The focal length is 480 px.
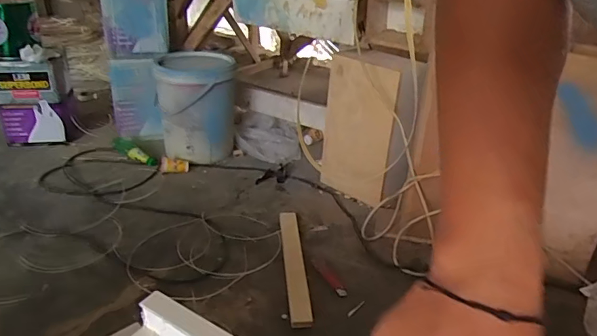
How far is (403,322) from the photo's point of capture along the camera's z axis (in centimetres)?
26.9

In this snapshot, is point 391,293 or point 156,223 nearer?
point 391,293

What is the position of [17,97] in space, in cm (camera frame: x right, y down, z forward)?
(-111.0, -27.8, 189.2)

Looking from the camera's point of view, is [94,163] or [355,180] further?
[94,163]

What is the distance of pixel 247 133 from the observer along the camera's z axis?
2.013 meters

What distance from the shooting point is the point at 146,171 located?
181.7cm

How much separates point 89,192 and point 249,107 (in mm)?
732

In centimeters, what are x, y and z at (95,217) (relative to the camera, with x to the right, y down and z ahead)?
(-64.6, 15.6, 152.0)

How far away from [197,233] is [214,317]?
33.9cm

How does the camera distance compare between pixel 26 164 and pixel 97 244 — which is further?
pixel 26 164

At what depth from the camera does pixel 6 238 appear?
54.61 inches

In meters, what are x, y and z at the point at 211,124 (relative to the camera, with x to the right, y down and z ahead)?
(-0.334, -0.168, 1.833)

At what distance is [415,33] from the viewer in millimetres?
1387

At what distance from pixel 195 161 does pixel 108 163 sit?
32.6 cm

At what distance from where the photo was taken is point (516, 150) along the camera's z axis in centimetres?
26.5

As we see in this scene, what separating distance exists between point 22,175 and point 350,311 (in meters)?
1.356

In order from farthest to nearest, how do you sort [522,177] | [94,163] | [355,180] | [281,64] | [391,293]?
[281,64] → [94,163] → [355,180] → [391,293] → [522,177]

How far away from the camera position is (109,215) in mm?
1517

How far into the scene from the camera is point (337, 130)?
62.21 inches

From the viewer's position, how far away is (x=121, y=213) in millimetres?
1528

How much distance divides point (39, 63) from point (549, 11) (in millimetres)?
1949

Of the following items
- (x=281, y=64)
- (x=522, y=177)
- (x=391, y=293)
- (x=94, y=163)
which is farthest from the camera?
(x=281, y=64)

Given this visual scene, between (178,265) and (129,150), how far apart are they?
2.335 ft
